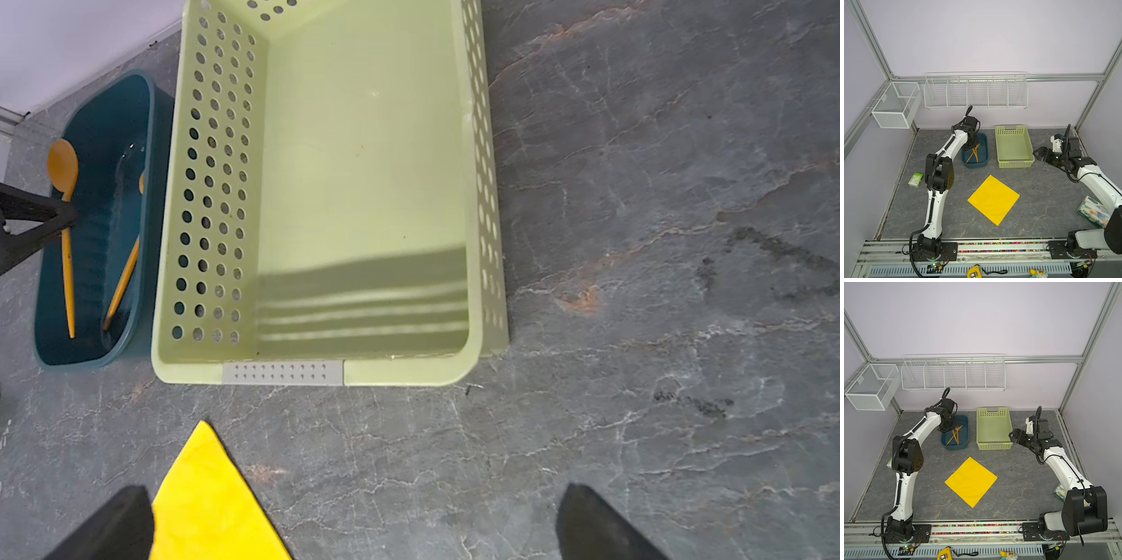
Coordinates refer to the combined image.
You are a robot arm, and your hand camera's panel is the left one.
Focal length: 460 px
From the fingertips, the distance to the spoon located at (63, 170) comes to 433 millimetres.
